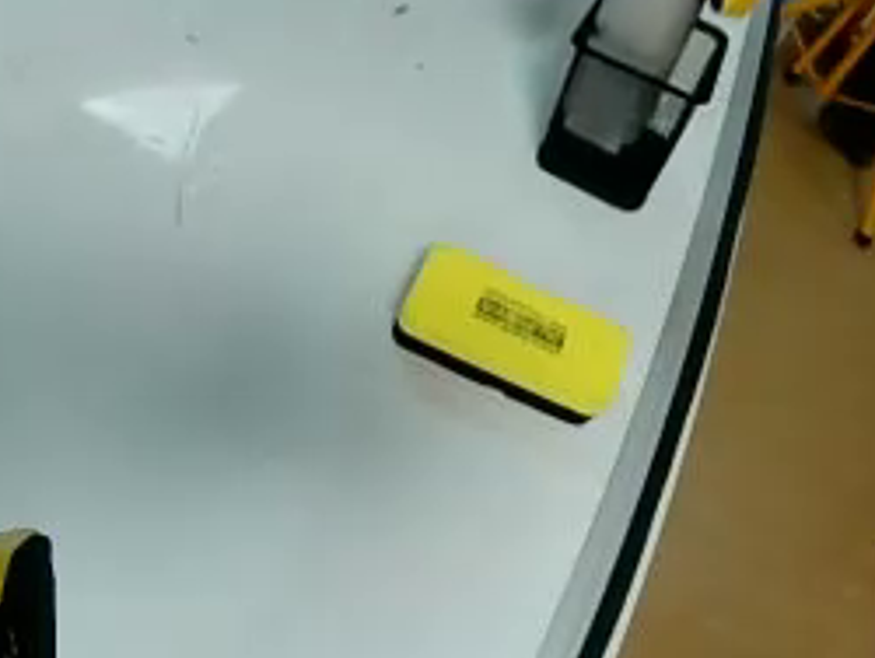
depth from camera for the yellow eraser at (470, 316)
34.8 centimeters

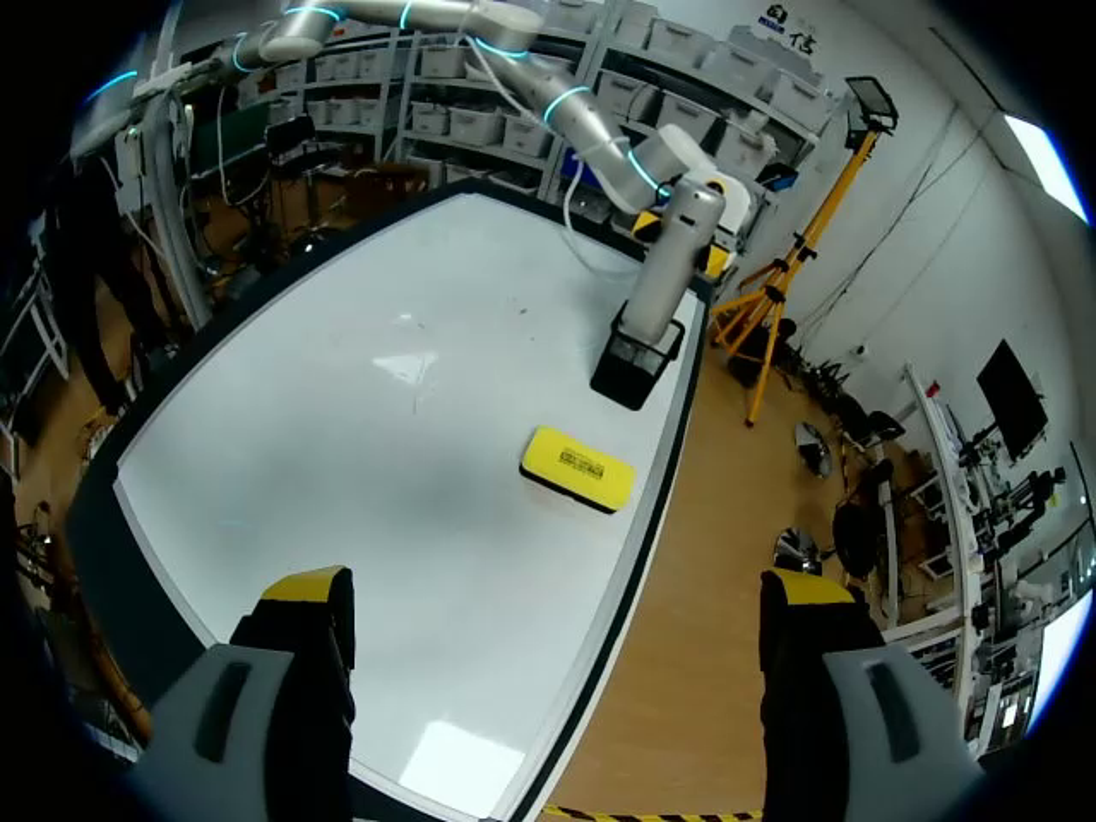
depth from camera for the yellow eraser at (557, 461)
34.8 centimeters

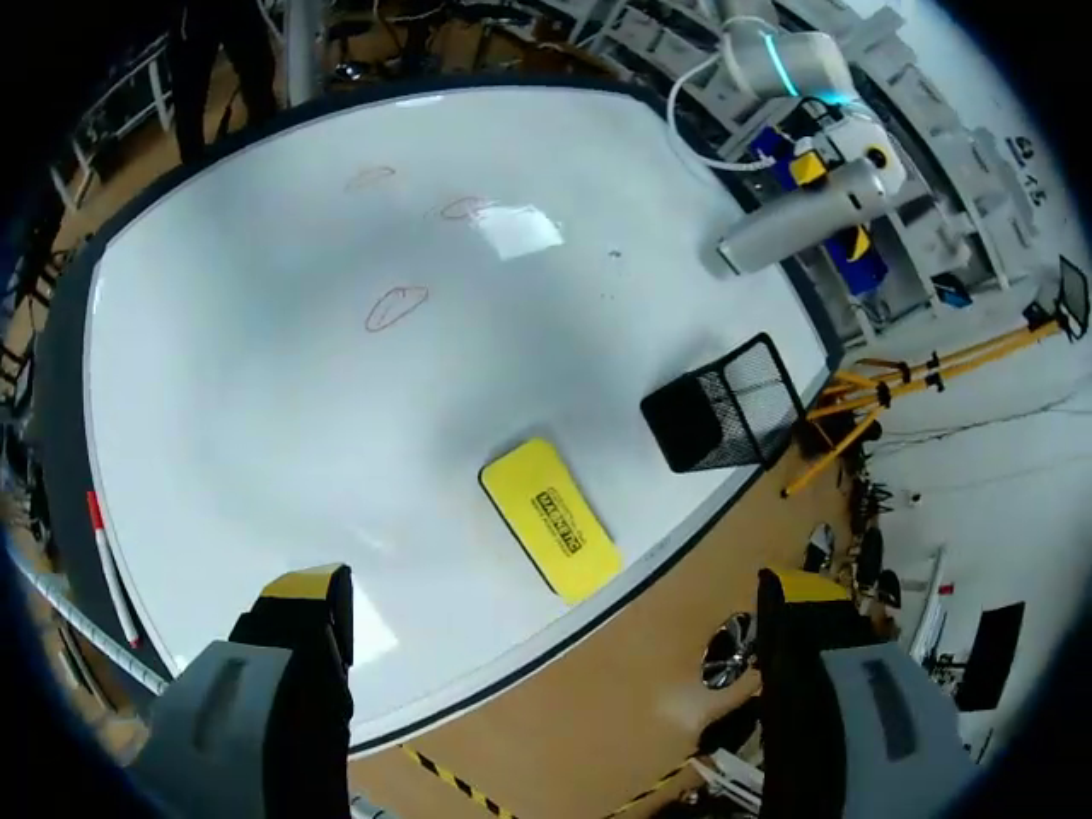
depth from camera for the yellow eraser at (529, 485)
22.2 centimeters

